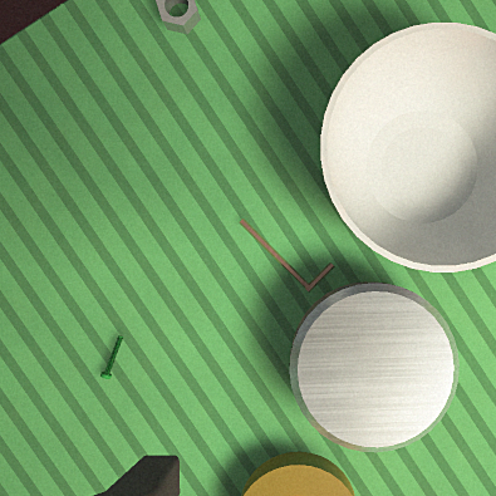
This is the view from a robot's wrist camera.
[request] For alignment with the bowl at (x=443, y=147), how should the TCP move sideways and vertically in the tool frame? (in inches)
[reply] Right 2.6 inches, then up 4.7 inches
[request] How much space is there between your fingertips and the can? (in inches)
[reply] Roughly 4.6 inches
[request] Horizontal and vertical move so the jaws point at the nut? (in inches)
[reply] Left 3.2 inches, then up 7.7 inches
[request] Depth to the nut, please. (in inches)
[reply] Roughly 10.4 inches
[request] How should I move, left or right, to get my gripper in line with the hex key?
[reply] Left
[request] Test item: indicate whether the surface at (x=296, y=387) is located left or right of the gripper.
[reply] Left
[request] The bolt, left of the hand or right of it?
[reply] Left
